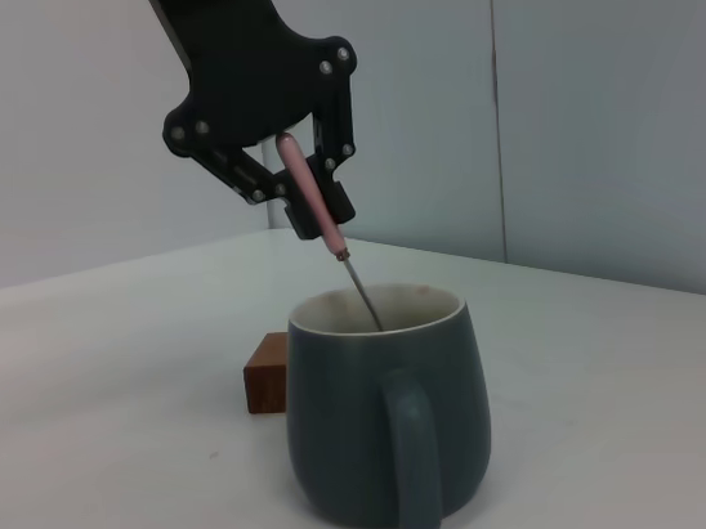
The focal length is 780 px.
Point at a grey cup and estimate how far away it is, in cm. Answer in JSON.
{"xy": [380, 430], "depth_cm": 30.7}
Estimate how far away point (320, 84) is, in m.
0.334
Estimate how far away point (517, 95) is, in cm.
72.0
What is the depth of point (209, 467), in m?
0.403
